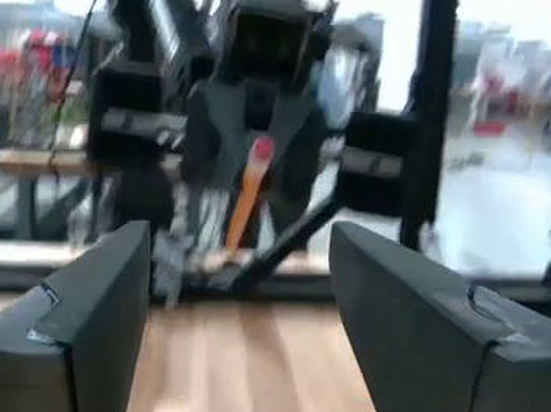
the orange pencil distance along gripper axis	159 mm
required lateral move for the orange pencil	right
